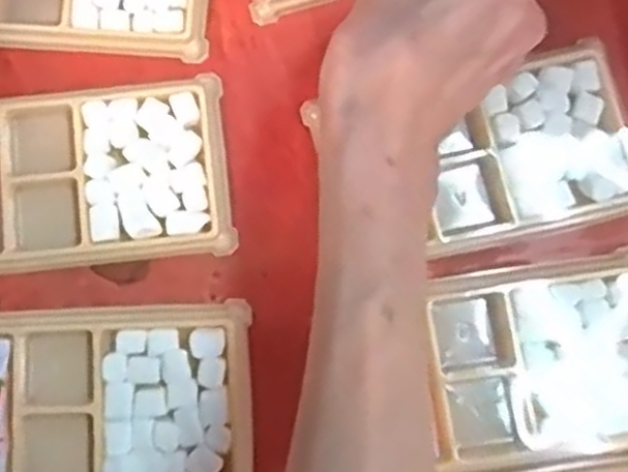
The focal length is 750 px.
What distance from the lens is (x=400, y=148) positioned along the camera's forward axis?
0.256 m

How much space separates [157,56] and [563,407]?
8.98 inches

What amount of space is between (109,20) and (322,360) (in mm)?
184

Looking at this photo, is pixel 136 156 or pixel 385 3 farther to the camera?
pixel 136 156

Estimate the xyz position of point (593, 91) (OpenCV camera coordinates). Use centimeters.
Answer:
(12.2, -6.6, 34.8)

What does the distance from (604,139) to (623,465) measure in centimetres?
13.5

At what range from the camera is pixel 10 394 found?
0.309 m

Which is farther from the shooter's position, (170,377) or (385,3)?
(170,377)

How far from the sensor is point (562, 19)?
14.22 inches

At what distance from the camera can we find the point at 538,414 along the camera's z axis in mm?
336

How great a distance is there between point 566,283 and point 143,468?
0.193m

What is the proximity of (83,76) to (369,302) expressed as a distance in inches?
7.18

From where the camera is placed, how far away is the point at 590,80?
1.137ft

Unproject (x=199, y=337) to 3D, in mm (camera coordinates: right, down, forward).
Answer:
(-49, 41, 320)

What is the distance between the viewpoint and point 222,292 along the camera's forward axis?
13.13 inches

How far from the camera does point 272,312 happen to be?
338 millimetres

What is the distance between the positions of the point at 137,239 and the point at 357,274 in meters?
0.119

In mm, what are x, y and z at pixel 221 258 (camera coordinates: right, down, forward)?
(-42, 9, 334)

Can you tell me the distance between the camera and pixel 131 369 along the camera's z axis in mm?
318

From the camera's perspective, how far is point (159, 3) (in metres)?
0.326

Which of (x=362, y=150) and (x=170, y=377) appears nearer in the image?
(x=362, y=150)
